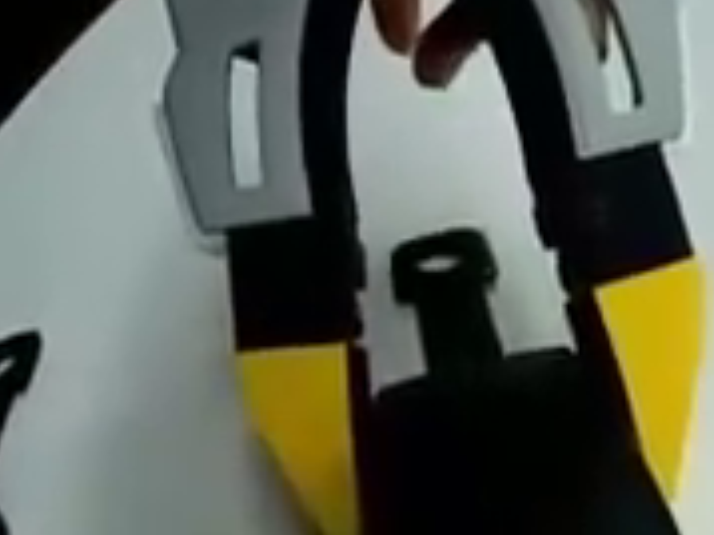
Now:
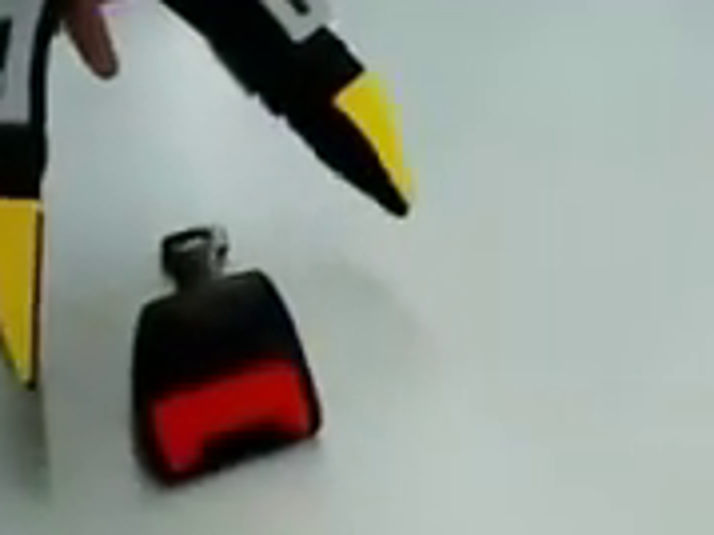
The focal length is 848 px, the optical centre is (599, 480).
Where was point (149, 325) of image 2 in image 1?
[387, 439]
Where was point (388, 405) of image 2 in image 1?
out of view
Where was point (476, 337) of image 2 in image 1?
out of view
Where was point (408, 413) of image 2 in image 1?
out of view
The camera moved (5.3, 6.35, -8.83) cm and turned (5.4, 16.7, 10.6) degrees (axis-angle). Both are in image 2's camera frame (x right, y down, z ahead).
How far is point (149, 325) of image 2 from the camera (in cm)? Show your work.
Same point in image 1: (387, 439)
Lens distortion: too large to triangulate
Depth by eye ≈ 22.4 cm
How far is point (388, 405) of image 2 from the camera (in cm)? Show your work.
Same point in image 1: out of view, so can't triangulate
Depth by eye ≈ 24.8 cm
